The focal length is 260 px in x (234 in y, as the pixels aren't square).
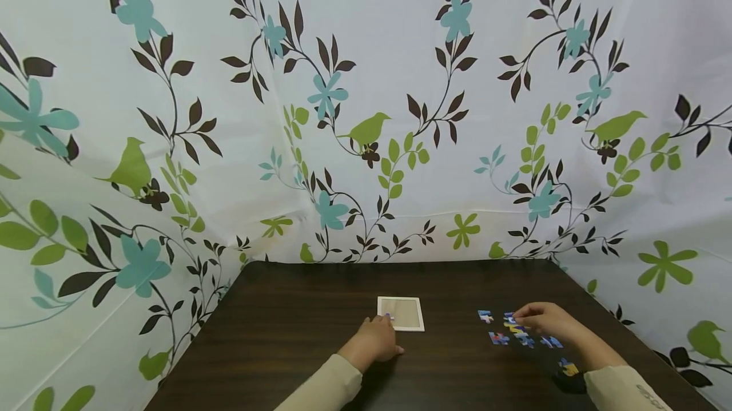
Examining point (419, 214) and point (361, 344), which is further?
point (419, 214)

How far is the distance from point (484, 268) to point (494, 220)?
0.654ft

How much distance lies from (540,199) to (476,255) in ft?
0.838

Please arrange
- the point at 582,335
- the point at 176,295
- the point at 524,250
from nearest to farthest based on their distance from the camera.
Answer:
1. the point at 582,335
2. the point at 176,295
3. the point at 524,250

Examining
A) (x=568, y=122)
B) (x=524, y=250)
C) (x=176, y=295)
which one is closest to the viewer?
(x=176, y=295)

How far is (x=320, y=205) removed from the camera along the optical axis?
643 millimetres

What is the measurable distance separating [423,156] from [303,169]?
0.280 metres

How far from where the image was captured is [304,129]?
54.7cm

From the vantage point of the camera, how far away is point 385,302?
0.684 m

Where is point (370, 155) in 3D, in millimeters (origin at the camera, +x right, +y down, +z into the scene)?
(3, -124, 584)

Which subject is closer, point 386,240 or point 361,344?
point 361,344

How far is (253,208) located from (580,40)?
796 mm

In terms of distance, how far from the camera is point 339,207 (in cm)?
64.2

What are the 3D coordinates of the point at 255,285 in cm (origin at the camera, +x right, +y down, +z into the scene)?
(-32.9, 25.7, 75.7)

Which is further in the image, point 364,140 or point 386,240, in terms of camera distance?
point 386,240

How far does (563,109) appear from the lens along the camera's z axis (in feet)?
1.913

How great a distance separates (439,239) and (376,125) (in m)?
0.396

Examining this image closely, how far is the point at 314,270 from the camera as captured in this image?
85.0 cm

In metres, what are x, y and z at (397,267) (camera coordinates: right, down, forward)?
(0.089, 0.221, 0.845)

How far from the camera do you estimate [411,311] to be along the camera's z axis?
65.6 cm

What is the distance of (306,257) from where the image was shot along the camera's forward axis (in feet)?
2.580

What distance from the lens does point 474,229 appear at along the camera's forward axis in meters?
0.748

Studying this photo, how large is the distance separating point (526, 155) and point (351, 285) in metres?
0.596
